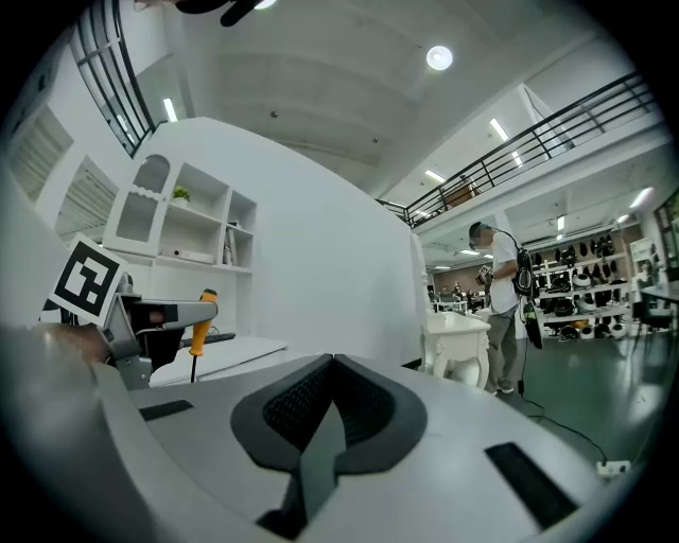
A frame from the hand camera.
Question: Need the farther of the spot at pixel (450, 146) and the spot at pixel (442, 176) from the camera.
Answer: The spot at pixel (442, 176).

Question: Guess how far the spot at pixel (435, 160) is from the lens. Answer in meters. Roughly is fine.
Answer: 4.0 m.

Question: I need to know: is the spot at pixel (354, 312) nearer the camera than the spot at pixel (428, 326) is?
Answer: No.

Question: What's the z-distance of the spot at pixel (275, 182) from the camera, in meters? Roughly is fine.
Answer: 1.5 m.

Question: The spot at pixel (330, 313) is how far from the camera, in meters? Roughly is fine.
Answer: 1.6 m.

Question: how far the spot at pixel (330, 313) from the spot at pixel (428, 326)
Answer in meters. Roughly is fine.
Answer: 0.9 m.

